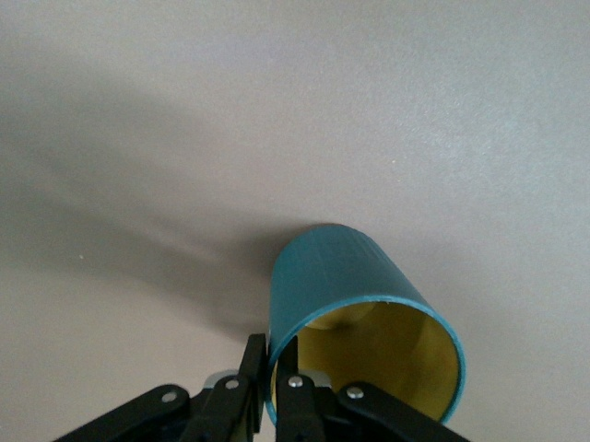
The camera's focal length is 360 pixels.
Looking at this photo, what's the depth of the cup at x=342, y=276, in inches? 5.7 inches
Estimate the distance that separates the cup at x=342, y=276 and the point at x=429, y=167. (in inches) 4.3 inches
What's the distance to the point at x=174, y=64 from the camera position, in inches? 7.5 inches
Which is at a greater distance from the camera, the point at x=432, y=351 or the point at x=3, y=288? The point at x=3, y=288
Find the depth of the point at x=429, y=167. (in inches) 8.5 inches
In the actual world, the point at x=65, y=175 is how far from the point at x=401, y=184, in inches? 7.8 inches
Now find how far the point at x=432, y=351 is from the point at x=3, y=288. (in inches) 10.1 inches
Is the point at x=401, y=184 more than 19 inches from where the picture was taken? Answer yes or no. No
